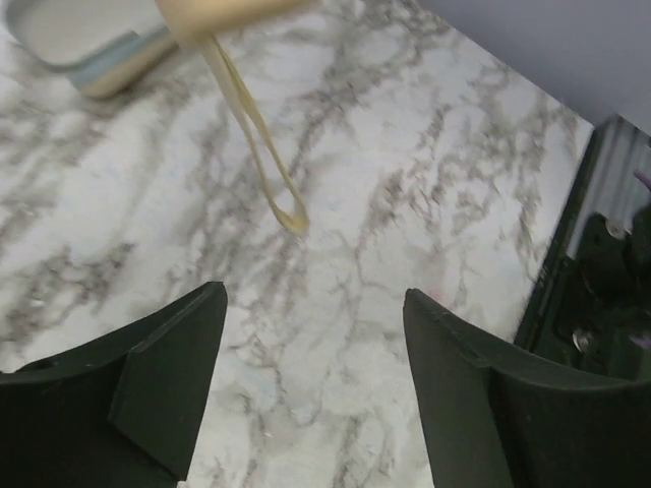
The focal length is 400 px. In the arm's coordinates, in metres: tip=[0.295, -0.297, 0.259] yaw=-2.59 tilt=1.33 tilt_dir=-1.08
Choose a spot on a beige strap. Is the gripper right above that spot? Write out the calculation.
Beige strap: at (259, 151)
Where the gripper would land: (259, 380)
Offset right in the picture: about -0.019 m
Offset up in the picture: about 0.242 m
Picture right, in the arm's axes = (cos(yaw), sin(yaw)) = (cos(-2.59), sin(-2.59)) = (-0.852, -0.524)
Picture up, in the arm's axes = (-sin(yaw), cos(yaw)) = (0.524, -0.852)
Move = offset right * picture right + offset up * picture up = -0.019 * (-0.852, -0.524) + 0.242 * (0.524, -0.852) = (0.143, -0.196) m
Target = tip + move = (0.295, -0.297) + (0.143, -0.196) = (0.438, -0.493) m
Length of the move = sqrt(0.143^2 + (-0.196)^2) = 0.243 m
Lined up (within 0.02 m)? 0.243 >= 0.02, so no
